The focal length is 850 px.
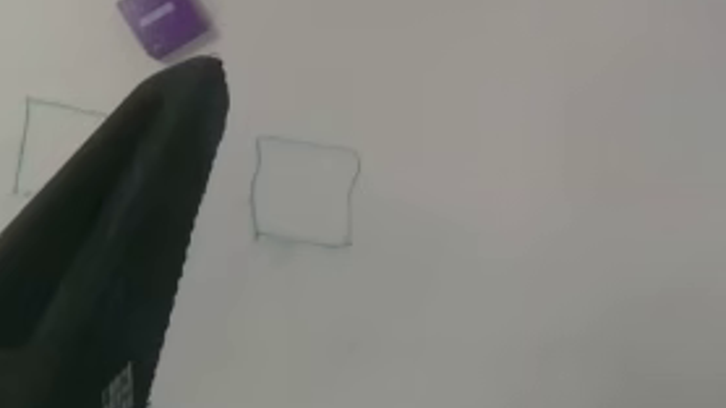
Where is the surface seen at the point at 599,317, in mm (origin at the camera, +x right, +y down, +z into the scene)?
(118, 56, 415)

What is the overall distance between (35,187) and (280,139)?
4.62 inches

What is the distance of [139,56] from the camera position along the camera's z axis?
424mm

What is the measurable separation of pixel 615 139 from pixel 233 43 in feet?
0.64

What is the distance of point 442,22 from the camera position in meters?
0.42

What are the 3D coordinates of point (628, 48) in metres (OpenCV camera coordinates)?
(0.135, -0.079, 0.416)

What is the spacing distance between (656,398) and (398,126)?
0.18 metres

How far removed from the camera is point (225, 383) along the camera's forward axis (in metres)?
0.42

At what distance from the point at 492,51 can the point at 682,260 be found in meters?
0.14

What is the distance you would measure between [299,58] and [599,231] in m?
0.17

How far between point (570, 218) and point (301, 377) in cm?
15.1

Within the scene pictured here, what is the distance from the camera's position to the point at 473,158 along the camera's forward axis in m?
0.42

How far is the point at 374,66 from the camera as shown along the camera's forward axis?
420mm

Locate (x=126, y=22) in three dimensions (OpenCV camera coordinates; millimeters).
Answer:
(-109, -86, 408)

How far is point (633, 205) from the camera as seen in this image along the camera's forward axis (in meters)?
0.41

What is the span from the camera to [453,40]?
1.374 feet

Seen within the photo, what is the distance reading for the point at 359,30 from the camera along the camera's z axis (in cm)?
42.0

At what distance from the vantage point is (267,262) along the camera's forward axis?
1.381 feet
